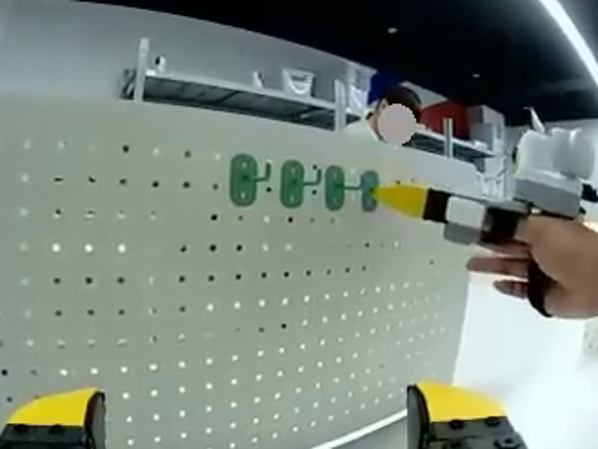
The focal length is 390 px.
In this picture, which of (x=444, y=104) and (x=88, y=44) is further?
(x=444, y=104)

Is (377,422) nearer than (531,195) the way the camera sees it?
No

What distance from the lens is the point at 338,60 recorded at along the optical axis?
3.601 meters

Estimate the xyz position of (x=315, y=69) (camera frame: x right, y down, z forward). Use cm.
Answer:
(17.7, -143.6, 339.6)

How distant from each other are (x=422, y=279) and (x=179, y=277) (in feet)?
1.056

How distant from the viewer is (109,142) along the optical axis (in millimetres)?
263

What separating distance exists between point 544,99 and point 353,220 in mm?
5303

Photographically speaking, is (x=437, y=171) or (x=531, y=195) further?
(x=437, y=171)

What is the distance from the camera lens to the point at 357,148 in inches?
15.89

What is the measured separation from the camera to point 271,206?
0.348 m

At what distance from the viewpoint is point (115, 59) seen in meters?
2.405

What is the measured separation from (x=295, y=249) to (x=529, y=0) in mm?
3438

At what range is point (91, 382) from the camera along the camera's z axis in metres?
0.264

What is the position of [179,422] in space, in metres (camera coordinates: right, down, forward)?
(-0.106, 0.185, 0.310)

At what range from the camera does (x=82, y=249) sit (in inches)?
10.11

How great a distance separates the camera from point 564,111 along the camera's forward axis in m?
4.475

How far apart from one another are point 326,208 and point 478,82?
4520 millimetres
